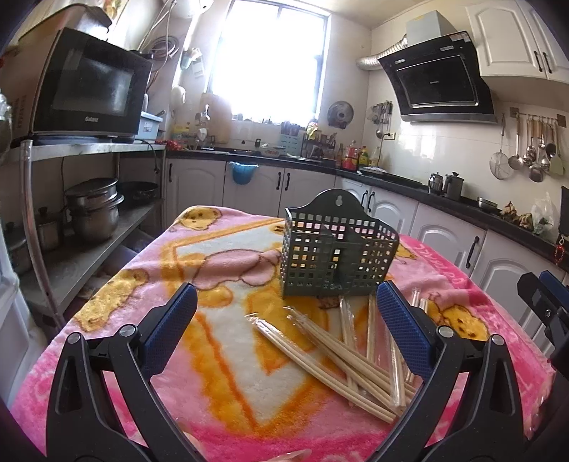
- Need depth of the spot at pixel (104,168) from the camera. Measure in metres.
= 0.988
- What's the range from the camera to the spot at pixel (279,298)? Measure in metres.
= 0.319
- Camera distance of the spot at pixel (249,344)? Measure in metres.
= 0.226
- Distance of the spot at pixel (401,195) from the lens? Measure in metres.
= 1.000
- need distance the spot at pixel (279,298) to the spot at pixel (440,113)
Measure in metres.
= 1.620
